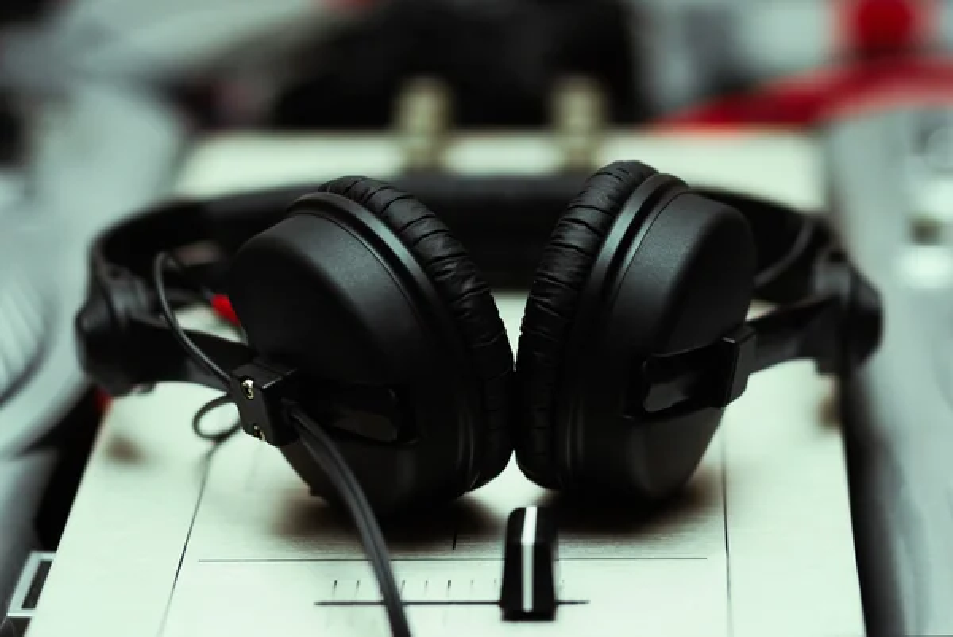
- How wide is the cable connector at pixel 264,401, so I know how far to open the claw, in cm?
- 1.2cm
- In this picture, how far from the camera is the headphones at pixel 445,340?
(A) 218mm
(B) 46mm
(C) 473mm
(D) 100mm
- C
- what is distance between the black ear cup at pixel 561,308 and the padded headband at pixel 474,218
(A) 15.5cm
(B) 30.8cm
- A
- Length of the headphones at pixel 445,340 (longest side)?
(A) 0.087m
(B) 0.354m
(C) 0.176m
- C
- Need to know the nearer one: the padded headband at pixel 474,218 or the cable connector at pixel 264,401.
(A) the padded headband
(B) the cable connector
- B
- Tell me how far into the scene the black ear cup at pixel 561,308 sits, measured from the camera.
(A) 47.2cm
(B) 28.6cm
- A
